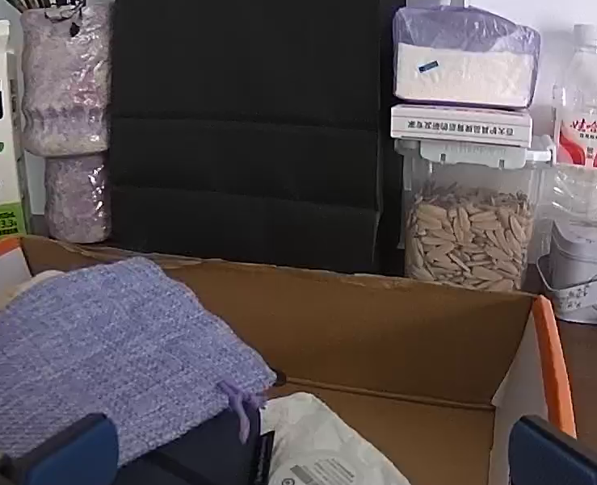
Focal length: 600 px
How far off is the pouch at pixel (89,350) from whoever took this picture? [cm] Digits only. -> 21.3
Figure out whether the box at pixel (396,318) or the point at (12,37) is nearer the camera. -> box at pixel (396,318)
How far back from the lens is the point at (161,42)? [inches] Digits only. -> 19.6
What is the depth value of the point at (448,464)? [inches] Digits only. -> 10.4
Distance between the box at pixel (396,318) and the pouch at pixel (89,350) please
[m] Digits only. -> 0.158
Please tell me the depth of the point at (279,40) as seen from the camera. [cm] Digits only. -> 45.9
